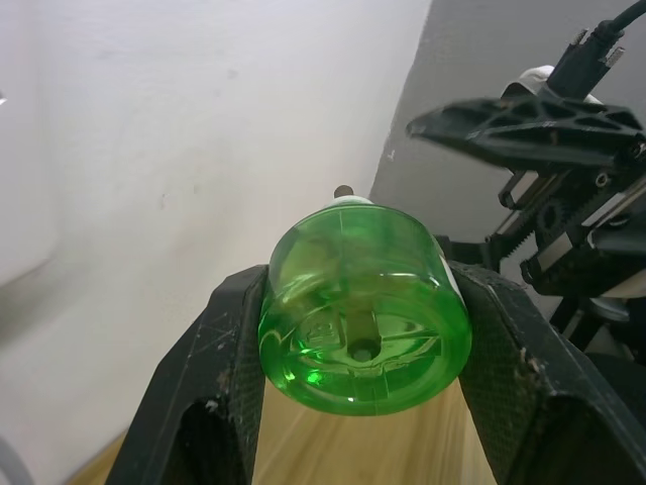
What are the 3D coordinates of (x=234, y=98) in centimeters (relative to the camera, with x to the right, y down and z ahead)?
(-5.6, -9.2, 25.3)

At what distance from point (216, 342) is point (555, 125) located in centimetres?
11.4

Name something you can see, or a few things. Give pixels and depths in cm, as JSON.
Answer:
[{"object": "green liquid bottle", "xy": [365, 320], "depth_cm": 7.6}]

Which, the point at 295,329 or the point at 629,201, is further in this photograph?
the point at 629,201

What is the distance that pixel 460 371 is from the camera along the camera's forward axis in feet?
0.269

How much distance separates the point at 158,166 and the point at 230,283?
15.5 centimetres

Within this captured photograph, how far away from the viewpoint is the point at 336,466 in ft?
1.042

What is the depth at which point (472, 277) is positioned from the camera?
8.4cm

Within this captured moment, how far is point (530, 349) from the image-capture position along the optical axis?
62 mm

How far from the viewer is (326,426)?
34.8 cm

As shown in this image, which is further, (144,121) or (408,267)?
(144,121)

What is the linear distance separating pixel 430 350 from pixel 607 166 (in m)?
0.098

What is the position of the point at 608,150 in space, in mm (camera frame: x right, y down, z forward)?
(91, -29, 124)

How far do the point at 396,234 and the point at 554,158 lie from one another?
6.9 cm

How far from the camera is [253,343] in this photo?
0.075 metres

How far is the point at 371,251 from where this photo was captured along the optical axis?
79mm

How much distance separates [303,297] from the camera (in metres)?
0.074

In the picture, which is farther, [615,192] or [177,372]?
[615,192]
